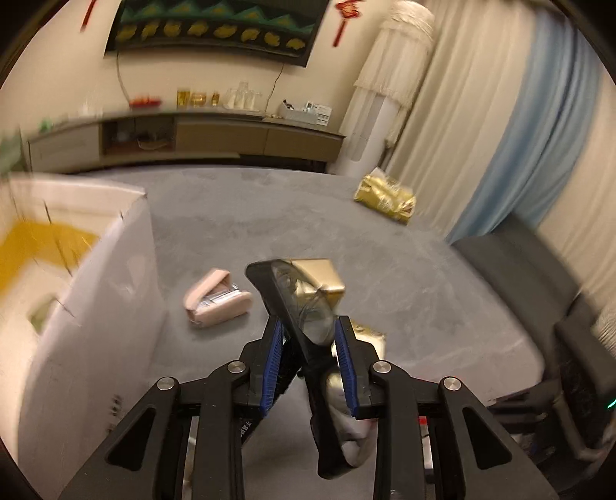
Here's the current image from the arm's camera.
> How far away from the viewer does the spot at column 293, row 326 sit? Answer in a sentence.
The photo places the spot at column 293, row 326 at a depth of 11.2 centimeters.
> What depth does the camera see the spot at column 484, row 261 at? Answer in a sentence.
The range from the camera to the spot at column 484, row 261 is 71.9 centimeters.
> What's the depth of the spot at column 439, row 396 in this frame? Answer in a sentence.
From the lens, the spot at column 439, row 396 is about 6.3 centimeters away.
> How far would I have to move to get from the spot at column 293, row 326 to the spot at column 422, row 242 in a straight line? Answer in a sentence.
The actual distance between the spot at column 293, row 326 and the spot at column 422, row 242 is close to 44.6 centimeters.
> 90 centimeters — is the spot at column 200, row 89 closer than that to the camera? Yes or no?
No.
> How far does the spot at column 422, row 242 lie from the point of view of this shot? Answer in a sentence.
The camera is separated from the spot at column 422, row 242 by 47.1 centimeters.
